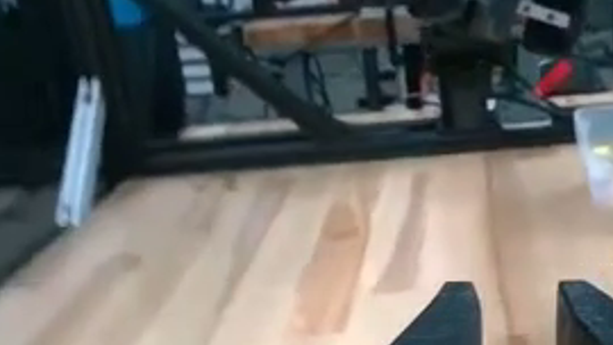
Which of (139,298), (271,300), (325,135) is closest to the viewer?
(271,300)

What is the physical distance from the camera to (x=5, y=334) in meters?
0.54

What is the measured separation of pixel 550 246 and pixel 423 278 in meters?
0.10

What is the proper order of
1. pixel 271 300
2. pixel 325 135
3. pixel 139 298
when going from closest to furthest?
pixel 271 300 < pixel 139 298 < pixel 325 135

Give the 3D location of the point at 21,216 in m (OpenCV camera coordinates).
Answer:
(-0.261, 0.043, 0.764)

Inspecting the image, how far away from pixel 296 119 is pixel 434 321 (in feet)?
2.29

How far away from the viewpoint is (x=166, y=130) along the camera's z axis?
88.9 cm

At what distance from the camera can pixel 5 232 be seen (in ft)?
2.39

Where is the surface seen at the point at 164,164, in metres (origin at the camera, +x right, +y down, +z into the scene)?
(-0.144, -0.008, 0.828)

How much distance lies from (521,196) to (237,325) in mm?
268

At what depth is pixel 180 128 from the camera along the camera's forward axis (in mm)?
919

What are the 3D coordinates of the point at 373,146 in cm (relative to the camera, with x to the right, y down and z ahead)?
(7.1, -2.7, 77.0)

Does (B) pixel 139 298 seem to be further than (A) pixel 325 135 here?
No

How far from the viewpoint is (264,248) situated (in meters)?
0.60

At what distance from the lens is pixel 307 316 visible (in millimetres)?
489

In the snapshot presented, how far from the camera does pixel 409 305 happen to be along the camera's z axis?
1.566 feet

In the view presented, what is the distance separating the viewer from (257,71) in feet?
2.53

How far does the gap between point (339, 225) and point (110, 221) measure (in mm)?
226

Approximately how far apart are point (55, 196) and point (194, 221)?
194 mm

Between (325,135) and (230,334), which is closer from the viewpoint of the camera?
(230,334)

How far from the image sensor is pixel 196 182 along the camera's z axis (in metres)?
0.79

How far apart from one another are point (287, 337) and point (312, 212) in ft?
0.66
